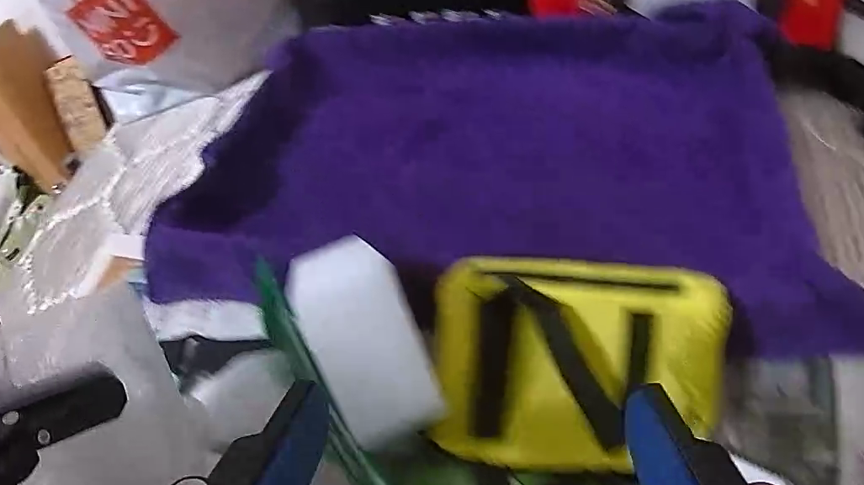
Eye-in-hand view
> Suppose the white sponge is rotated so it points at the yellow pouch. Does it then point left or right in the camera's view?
right
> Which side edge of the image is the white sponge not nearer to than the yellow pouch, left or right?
right
